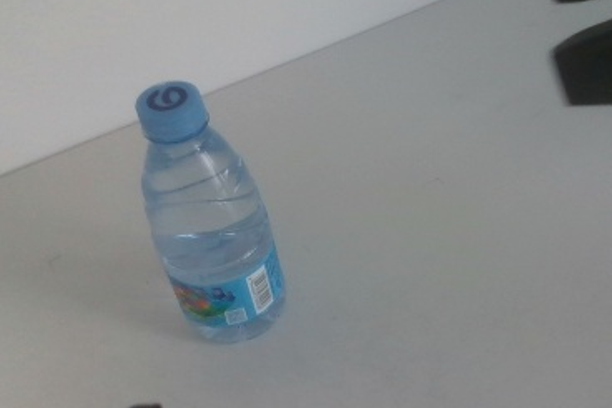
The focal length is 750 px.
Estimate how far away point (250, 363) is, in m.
0.46
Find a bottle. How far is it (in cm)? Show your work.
Pixel: (213, 220)
Edges: (150, 228), (258, 192)
Apparent size = sqrt((258 - 150)^2 + (228 - 192)^2) = 114 px
True size: about 6.0 cm
Distance = focal length * true size / apparent size = 750 * 6.0 / 114 = 39.5 cm
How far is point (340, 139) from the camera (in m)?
0.60
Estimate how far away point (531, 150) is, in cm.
57.5
